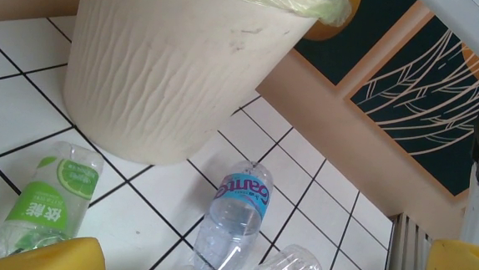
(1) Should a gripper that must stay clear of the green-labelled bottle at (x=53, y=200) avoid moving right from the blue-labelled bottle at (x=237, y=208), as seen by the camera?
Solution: No.
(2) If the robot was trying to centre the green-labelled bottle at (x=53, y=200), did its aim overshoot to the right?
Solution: Yes.
